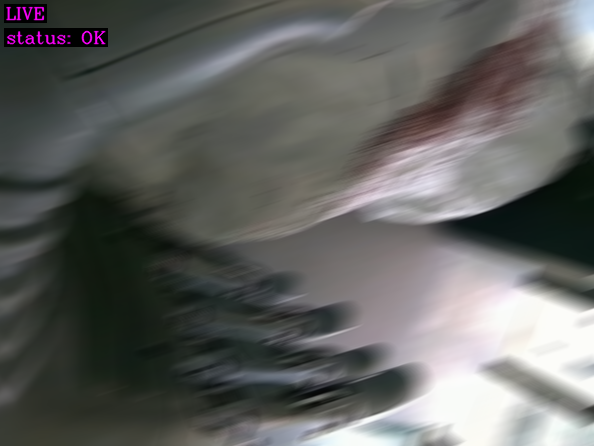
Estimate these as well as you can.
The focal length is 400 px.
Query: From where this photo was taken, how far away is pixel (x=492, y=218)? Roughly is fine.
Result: 0.28 m.
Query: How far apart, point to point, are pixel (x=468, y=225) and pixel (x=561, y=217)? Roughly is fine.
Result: 0.06 m.
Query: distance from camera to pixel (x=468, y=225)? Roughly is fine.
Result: 0.29 m.
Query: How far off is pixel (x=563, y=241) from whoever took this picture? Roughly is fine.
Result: 0.24 m.
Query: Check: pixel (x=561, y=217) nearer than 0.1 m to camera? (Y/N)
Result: N.
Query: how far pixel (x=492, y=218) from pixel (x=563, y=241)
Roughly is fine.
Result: 0.05 m.
